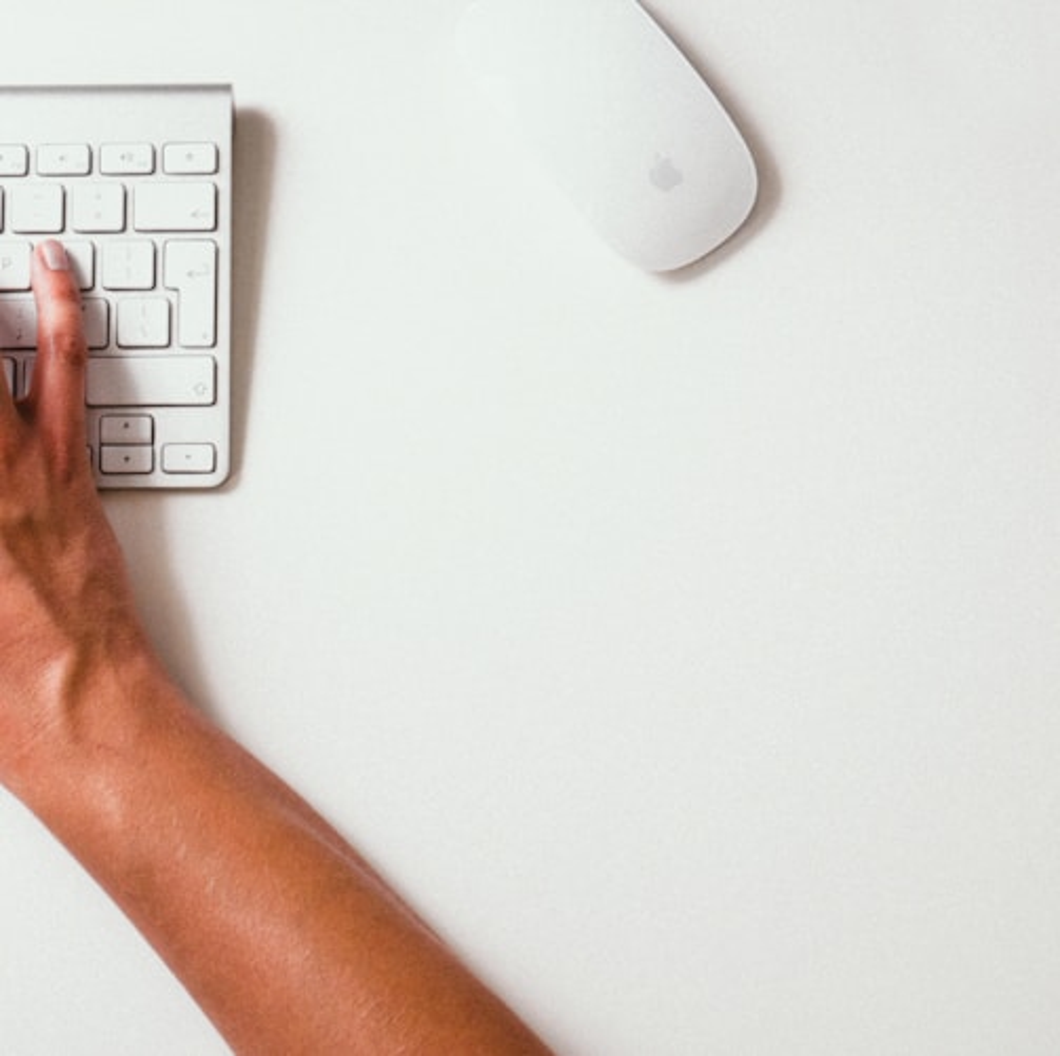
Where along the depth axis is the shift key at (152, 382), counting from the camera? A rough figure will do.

Somewhere near 65 cm.

